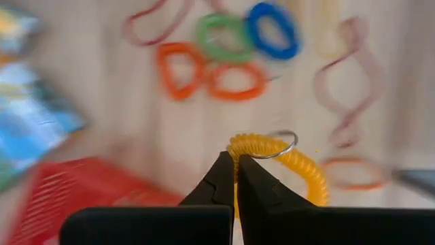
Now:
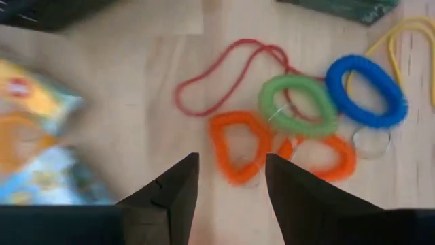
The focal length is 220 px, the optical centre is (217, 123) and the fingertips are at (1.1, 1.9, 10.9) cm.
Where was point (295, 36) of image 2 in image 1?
out of view
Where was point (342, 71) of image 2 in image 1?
[258, 13]
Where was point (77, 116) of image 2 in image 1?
[36, 39]
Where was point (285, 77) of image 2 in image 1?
[217, 15]
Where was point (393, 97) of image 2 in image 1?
[294, 36]
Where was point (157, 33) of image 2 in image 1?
out of view
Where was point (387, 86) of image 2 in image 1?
[291, 28]
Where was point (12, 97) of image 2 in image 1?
out of view
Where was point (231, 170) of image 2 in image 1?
[173, 89]
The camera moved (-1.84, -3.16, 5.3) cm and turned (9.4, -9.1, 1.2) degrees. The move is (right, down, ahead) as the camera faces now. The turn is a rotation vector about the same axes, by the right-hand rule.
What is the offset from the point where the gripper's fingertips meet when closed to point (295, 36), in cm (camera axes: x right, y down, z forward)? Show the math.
In image 1: out of view, so can't triangulate
Estimated depth ~ 16.2 cm
Right of the camera = (x - centre x) * depth / focal length = (295 - 217) * 16.2 / 220 = 5.7 cm
Down from the camera = (y - centre y) * depth / focal length = (36 - 123) * 16.2 / 220 = -6.4 cm
Offset = (right, down, depth) - fingertips = (5.7, -6.4, 16.2) - (1.1, 1.9, 10.9) = (4.6, -8.3, 5.3) cm
Between the fingers? no
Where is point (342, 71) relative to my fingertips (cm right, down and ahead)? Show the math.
In image 1: (258, 13)
Lens distortion: small
Without the rotation = (258, 13) rotated by (-9.4, 9.1, -1.2) degrees = (290, 50)
Shift in x = 290 - 342 = -52 px
Pixels from centre = 290 - 217 = 73 px
Depth = (focal length * move right - pixels from centre * move ahead) / shift = (220 * (-1.84) - 73 * 5.3) / (-52) = (-404.8 - 386.9) / (-52) = -791.7 / (-52) = 15.2 cm
Right of the camera ~ 8.8 cm
Down from the camera ~ -3.7 cm
Offset = (right, down, depth) - fingertips = (8.8, -3.7, 15.2) - (1.1, 1.9, 10.9) = (7.7, -5.6, 4.3) cm
Between the fingers? no
